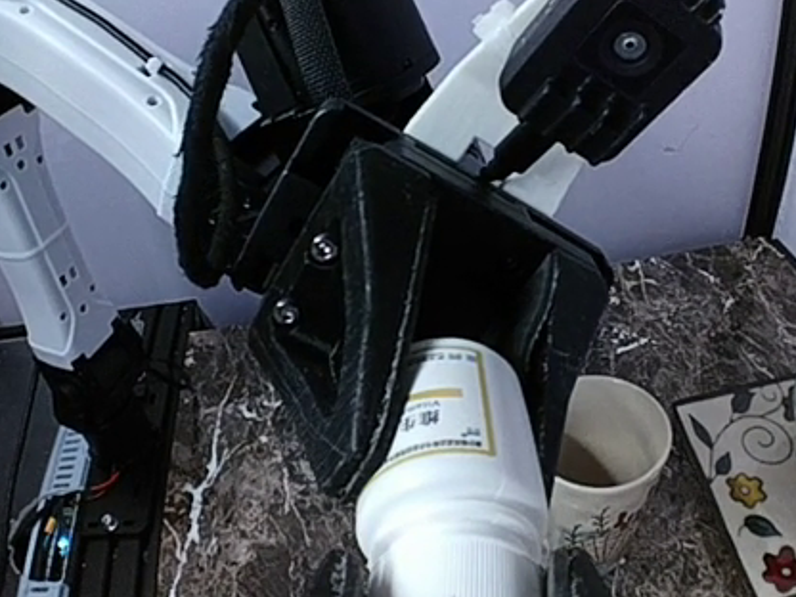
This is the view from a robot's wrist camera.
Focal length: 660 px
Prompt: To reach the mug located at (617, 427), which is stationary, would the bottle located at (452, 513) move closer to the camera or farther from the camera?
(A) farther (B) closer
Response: A

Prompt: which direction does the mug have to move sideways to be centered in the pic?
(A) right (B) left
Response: B

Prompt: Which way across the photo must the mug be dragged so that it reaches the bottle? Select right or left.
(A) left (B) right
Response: A

